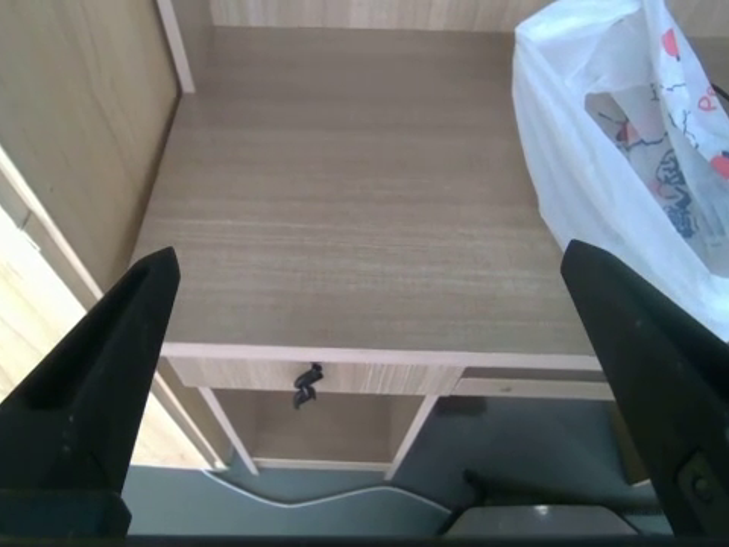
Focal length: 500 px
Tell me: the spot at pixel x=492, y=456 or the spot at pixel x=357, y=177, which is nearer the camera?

the spot at pixel x=357, y=177

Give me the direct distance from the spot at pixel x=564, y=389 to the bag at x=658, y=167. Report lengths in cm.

~24.6 cm

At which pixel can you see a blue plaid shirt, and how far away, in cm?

I don't see a blue plaid shirt.

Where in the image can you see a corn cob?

I can't find the corn cob in this picture.

